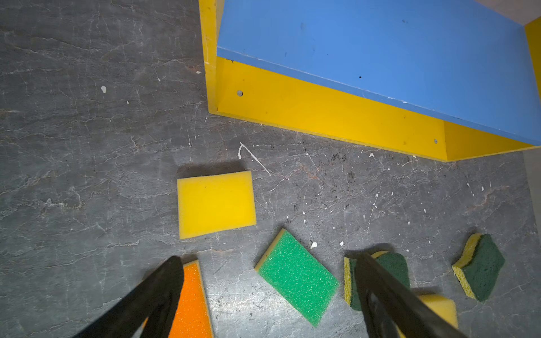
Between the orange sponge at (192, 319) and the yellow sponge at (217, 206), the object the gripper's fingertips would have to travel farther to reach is the orange sponge.
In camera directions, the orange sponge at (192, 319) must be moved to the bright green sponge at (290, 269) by 124 mm to the right, 36 mm up and 40 mm forward.
